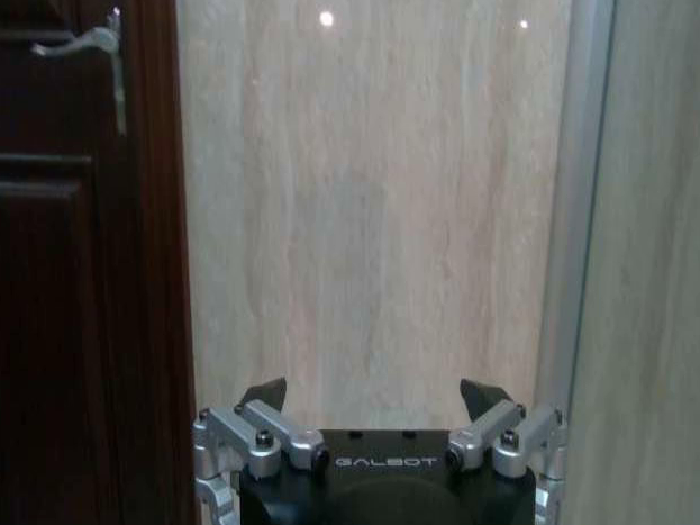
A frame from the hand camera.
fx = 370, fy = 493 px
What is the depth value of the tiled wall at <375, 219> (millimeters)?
It's about 500 mm away.

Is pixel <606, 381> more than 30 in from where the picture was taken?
No

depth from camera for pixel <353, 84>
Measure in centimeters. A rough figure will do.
It's 48 cm away.

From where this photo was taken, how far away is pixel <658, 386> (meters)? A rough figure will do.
Somewhere near 0.53 m.

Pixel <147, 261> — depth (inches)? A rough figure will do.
19 in or so.

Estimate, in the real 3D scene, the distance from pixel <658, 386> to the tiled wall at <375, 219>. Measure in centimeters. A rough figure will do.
Somewhere around 46 cm.

